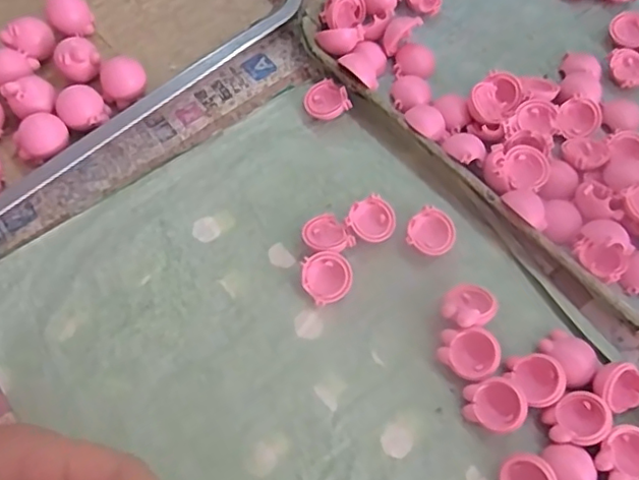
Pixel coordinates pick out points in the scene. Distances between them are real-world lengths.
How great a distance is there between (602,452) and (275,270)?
20.8cm

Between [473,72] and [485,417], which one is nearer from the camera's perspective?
[485,417]

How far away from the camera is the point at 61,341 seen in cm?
34.9

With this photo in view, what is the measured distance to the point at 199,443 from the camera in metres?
0.330

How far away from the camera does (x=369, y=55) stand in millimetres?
417

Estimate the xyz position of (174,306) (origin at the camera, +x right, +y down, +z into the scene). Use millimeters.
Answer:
(-86, 40, 360)

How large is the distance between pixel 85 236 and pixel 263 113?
0.142 m

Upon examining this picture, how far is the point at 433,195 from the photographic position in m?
0.397

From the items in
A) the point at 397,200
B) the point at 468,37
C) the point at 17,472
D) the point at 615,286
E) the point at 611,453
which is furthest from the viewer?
the point at 468,37

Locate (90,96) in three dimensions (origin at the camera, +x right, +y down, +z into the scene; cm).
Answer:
(-14.8, -9.3, 39.0)

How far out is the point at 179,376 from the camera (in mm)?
344

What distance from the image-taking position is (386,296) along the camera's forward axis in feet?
1.210

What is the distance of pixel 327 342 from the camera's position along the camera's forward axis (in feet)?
1.166

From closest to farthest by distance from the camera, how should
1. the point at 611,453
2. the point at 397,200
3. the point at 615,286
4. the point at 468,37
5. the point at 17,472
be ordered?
1. the point at 17,472
2. the point at 611,453
3. the point at 615,286
4. the point at 397,200
5. the point at 468,37

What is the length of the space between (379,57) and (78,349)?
27.2cm

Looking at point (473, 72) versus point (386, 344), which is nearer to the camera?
point (386, 344)

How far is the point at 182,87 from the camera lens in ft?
1.312

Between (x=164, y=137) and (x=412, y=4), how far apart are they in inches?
8.04

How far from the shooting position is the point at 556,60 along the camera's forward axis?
437mm

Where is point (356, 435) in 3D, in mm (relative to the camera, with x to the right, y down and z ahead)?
(20, 108, 334)

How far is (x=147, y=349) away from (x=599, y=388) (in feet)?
0.836

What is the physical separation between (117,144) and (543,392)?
1.001 ft

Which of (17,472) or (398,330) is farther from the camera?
(398,330)
